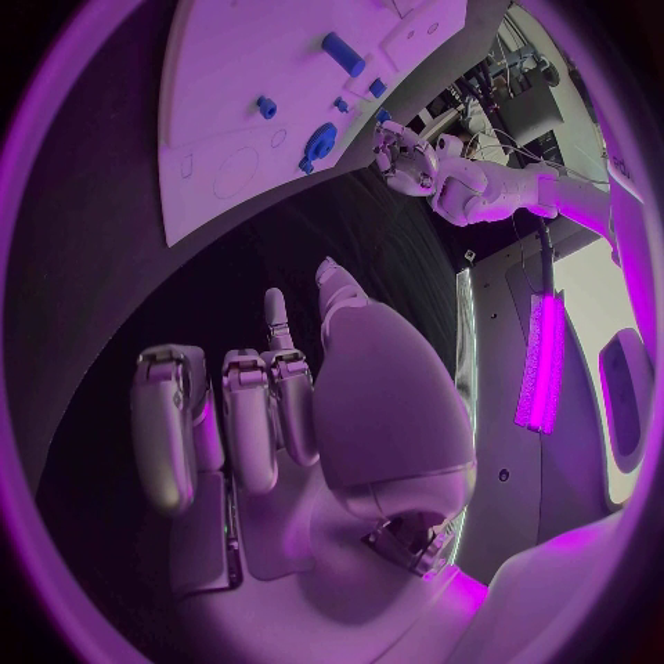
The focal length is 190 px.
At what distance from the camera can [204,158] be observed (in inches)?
4.63

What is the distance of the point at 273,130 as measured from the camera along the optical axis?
6.21 inches

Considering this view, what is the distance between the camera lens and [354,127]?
0.285 m

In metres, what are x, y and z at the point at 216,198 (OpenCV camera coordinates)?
(-0.131, -0.127, 0.177)

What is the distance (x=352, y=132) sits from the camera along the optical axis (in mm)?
294

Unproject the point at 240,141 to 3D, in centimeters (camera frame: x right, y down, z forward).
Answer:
(-8.7, -15.1, 13.7)

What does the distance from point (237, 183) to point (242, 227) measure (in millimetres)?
132

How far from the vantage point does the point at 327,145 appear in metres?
0.243

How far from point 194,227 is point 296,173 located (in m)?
0.198

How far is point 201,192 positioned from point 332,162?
335mm

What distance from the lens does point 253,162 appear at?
0.594 feet

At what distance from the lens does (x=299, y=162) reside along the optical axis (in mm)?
261

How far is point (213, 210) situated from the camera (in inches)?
7.49

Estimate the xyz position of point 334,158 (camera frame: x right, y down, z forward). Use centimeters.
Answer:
(1.6, -31.6, 35.4)

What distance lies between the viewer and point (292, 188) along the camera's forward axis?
0.374m
